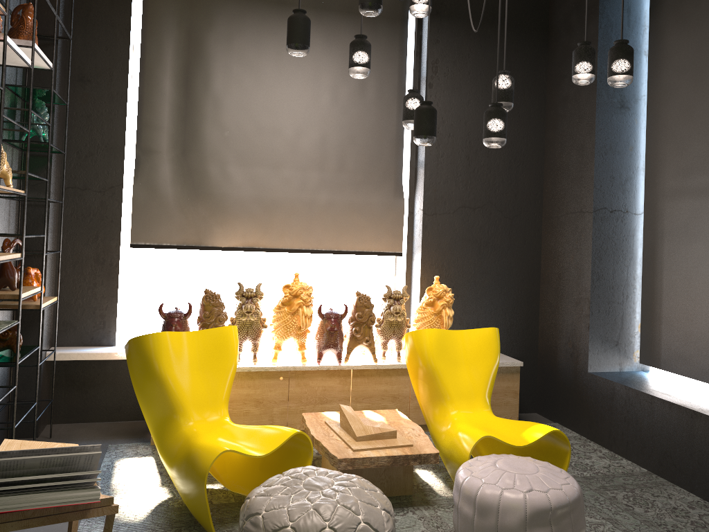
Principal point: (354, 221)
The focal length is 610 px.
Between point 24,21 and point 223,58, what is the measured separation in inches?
64.6

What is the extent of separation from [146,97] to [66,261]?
1.36 metres

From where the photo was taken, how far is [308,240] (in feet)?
16.3

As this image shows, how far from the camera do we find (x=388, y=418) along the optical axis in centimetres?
390

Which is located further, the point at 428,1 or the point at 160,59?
the point at 160,59

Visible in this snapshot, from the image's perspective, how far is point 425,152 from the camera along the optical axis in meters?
5.02

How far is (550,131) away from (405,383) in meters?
2.46

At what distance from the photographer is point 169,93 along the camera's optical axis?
471 centimetres

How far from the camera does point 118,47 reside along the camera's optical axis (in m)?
4.61

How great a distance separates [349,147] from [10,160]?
2470 millimetres

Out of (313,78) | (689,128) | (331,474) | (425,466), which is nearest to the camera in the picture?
(331,474)

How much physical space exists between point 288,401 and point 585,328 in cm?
230

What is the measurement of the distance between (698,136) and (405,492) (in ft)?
10.1

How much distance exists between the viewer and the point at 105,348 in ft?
14.8

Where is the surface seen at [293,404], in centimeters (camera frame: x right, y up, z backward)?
(-43, -129, -431)

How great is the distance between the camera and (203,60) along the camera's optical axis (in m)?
4.76

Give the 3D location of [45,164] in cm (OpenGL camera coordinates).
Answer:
(-212, 39, -420)

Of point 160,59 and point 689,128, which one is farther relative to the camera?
point 160,59

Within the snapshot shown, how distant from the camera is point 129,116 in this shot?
4.85 metres

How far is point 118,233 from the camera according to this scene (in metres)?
4.59

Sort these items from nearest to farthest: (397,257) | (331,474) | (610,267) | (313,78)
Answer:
(331,474), (610,267), (313,78), (397,257)

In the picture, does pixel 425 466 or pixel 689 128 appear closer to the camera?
pixel 425 466

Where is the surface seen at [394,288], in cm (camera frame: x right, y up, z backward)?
(35, -60, -546)
